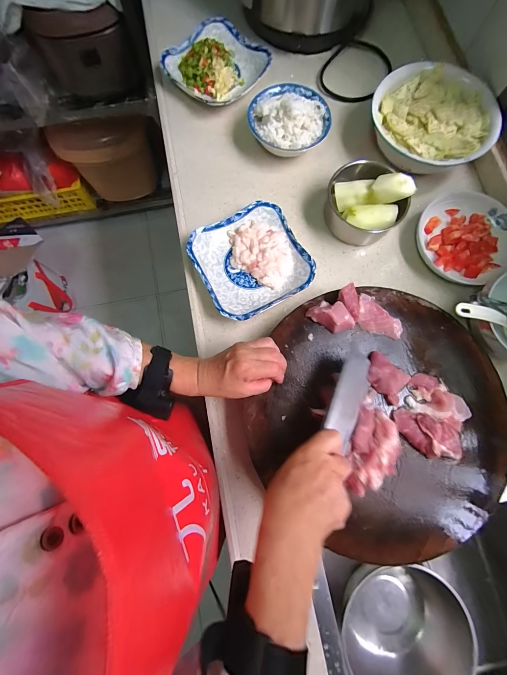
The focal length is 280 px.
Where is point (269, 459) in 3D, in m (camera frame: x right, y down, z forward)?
(0.023, 0.168, 0.384)

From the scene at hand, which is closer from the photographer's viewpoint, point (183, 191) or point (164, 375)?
point (164, 375)

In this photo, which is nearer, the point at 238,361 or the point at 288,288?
the point at 238,361

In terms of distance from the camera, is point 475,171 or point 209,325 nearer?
point 209,325

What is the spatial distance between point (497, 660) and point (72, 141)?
1863mm

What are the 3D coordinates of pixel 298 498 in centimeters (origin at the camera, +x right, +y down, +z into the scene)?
(4.4, 15.4, 26.8)

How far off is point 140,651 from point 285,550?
0.125 metres

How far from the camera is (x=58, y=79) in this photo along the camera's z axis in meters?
0.837

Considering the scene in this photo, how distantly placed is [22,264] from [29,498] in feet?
4.340

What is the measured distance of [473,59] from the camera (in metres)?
0.532

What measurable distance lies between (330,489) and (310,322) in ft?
0.753

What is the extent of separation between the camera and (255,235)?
0.474 metres

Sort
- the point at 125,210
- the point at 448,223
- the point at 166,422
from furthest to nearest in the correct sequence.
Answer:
the point at 125,210 → the point at 448,223 → the point at 166,422

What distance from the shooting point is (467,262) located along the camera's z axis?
0.475 m

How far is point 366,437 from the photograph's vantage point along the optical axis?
14.61 inches

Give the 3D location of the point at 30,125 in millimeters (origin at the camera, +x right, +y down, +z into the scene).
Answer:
(-767, -731, 933)

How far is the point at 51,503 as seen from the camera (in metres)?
0.160

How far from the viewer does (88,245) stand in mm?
1569

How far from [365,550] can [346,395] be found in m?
0.211

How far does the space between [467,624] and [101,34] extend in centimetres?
154.8

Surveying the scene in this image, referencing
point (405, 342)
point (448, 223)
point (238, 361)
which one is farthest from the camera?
point (448, 223)

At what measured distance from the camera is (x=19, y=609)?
131mm

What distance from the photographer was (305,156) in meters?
0.541
